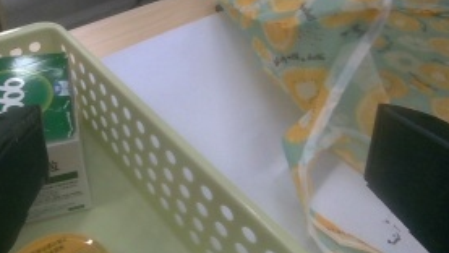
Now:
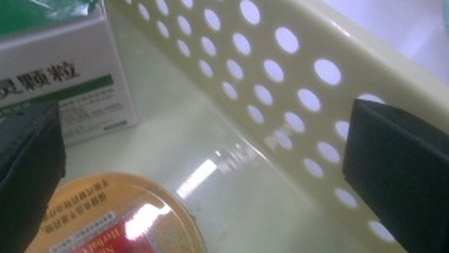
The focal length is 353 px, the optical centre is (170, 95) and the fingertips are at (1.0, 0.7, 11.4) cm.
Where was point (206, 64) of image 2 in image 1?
[138, 170]
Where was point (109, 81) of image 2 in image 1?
[76, 175]
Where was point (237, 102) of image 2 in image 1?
[155, 196]
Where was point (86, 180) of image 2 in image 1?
[52, 237]
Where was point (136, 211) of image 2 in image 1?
out of view
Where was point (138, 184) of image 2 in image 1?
[85, 240]
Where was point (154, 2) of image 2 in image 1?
[111, 132]
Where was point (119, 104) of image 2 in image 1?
[80, 191]
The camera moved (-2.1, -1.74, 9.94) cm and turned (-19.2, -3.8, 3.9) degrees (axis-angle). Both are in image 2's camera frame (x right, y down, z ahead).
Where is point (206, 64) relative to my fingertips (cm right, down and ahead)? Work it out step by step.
Same point in image 1: (138, 170)
Lens distortion: small
Without the rotation = (138, 170) rotated by (19.2, 3.8, -3.9) degrees = (163, 52)
Parallax in x = 163 - 206 = -43 px
Pixels from centre = 163 - 170 = -7 px
Depth = (focal length * move right - pixels from centre * move ahead) / parallax = (353 * (-2.1) - (-7) * 9.94) / (-43) = (-741.3 - (-69.58)) / (-43) = -671.72 / (-43) = 15.6 cm
Right of the camera = (x - centre x) * depth / focal length = (206 - 170) * 15.6 / 353 = 1.6 cm
Down from the camera = (y - centre y) * depth / focal length = (64 - 95) * 15.6 / 353 = -1.4 cm
Offset = (right, down, depth) - fingertips = (1.6, -1.4, 15.6) - (1.0, 0.7, 11.4) = (0.6, -2.1, 4.2) cm
Would the fingertips close on that exact spot? no
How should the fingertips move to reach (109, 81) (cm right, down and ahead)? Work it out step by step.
Same point in image 1: (76, 175)
Lens distortion: small
Without the rotation = (76, 175) rotated by (19.2, 3.8, -3.9) degrees = (104, 60)
Parallax in y = 60 - 81 = -21 px
Pixels from centre = 60 - 95 = -35 px
Depth = (focal length * move down - pixels from centre * move ahead) / parallax = (353 * (-1.74) - (-35) * 9.94) / (-21) = (-614.22 - (-347.9)) / (-21) = -266.32 / (-21) = 12.7 cm
Right of the camera = (x - centre x) * depth / focal length = (109 - 170) * 12.7 / 353 = -2.2 cm
Down from the camera = (y - centre y) * depth / focal length = (81 - 95) * 12.7 / 353 = -0.5 cm
Offset = (right, down, depth) - fingertips = (-2.2, -0.5, 12.7) - (1.0, 0.7, 11.4) = (-3.2, -1.2, 1.3) cm
Would the fingertips close on that exact spot? no
